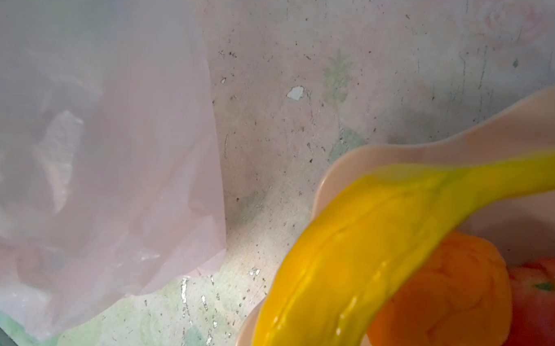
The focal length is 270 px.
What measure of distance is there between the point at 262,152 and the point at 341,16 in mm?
109

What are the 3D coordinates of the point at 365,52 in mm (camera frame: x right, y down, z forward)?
(63, -79, 201)

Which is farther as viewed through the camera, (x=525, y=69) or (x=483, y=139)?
(x=525, y=69)

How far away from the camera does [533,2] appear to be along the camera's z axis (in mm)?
175

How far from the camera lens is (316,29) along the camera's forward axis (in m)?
0.215

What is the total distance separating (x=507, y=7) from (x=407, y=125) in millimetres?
90

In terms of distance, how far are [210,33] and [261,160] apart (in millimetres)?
111

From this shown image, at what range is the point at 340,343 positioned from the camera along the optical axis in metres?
0.063

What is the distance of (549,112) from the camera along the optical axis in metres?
0.110

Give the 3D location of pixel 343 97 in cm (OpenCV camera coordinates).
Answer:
(4.8, -4.9, 20.1)

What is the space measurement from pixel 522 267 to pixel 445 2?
16.4cm

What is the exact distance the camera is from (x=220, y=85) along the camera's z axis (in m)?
0.233

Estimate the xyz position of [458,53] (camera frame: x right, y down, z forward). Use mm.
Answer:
(120, -73, 183)

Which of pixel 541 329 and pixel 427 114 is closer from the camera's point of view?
pixel 541 329

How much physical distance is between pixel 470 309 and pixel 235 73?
0.689 feet

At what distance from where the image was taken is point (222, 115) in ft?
0.750

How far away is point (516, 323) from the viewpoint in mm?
106

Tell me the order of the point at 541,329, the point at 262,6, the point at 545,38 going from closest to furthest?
the point at 541,329 → the point at 545,38 → the point at 262,6

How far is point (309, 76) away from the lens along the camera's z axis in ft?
0.693

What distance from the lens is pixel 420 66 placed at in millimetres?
189

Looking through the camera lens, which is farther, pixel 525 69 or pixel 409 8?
pixel 409 8

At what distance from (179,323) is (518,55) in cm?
29.7

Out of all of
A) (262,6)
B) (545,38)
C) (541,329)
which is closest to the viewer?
(541,329)
